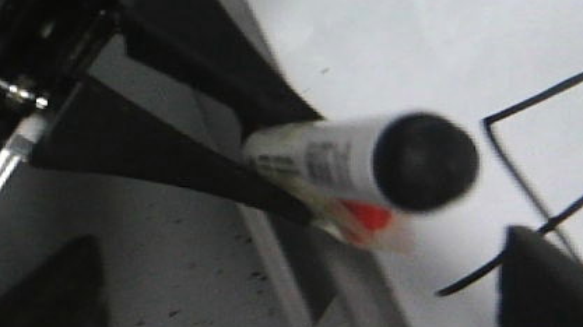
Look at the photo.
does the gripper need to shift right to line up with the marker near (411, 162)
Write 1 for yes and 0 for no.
1
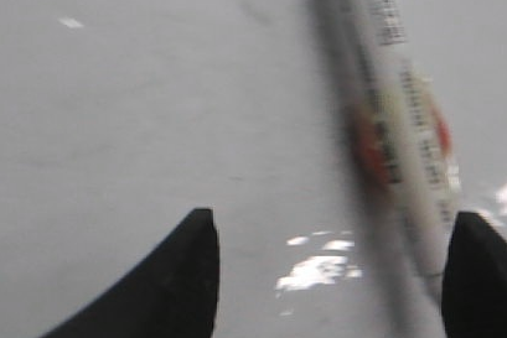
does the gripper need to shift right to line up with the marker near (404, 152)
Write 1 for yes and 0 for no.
1
